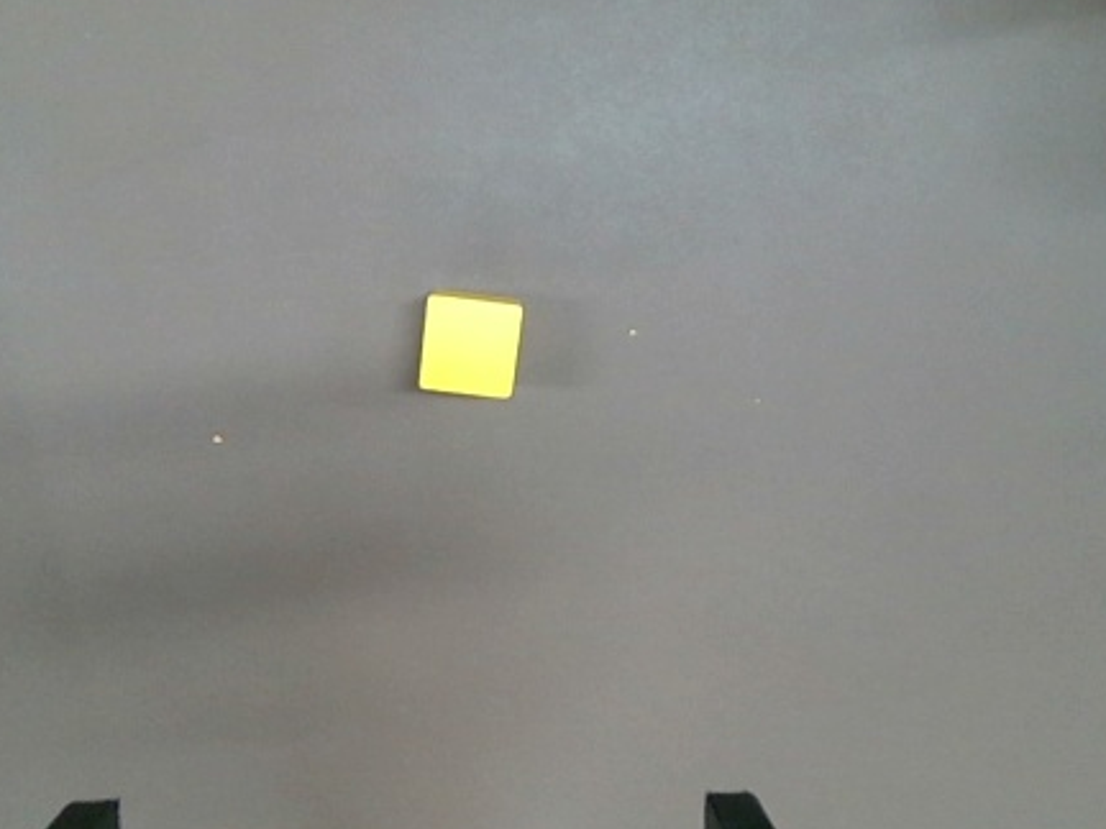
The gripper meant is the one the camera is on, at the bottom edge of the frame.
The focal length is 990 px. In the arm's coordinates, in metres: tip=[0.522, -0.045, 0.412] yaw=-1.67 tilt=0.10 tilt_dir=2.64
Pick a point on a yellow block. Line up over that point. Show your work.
Yellow block: at (469, 346)
Going straight down, the gripper lands at: (482, 407)
Error right in the image ~ -0.005 m
Error up in the image ~ 0.040 m
Image right, in the arm's axes = (cos(yaw), sin(yaw)) = (cos(-1.67), sin(-1.67)) = (-0.099, -0.995)
Image up, in the arm's axes = (-sin(yaw), cos(yaw)) = (0.995, -0.099)
Move = error right * image right + error up * image up = -0.005 * (-0.099, -0.995) + 0.040 * (0.995, -0.099) = (0.040, 0.001) m
Goal = tip + move = (0.522, -0.045) + (0.040, 0.001) = (0.562, -0.044) m
Distance to move = sqrt(0.040**2 + 0.001**2) = 0.040 m
Lined up before the move (within 0.02 m)? 0.040 >= 0.02, so no
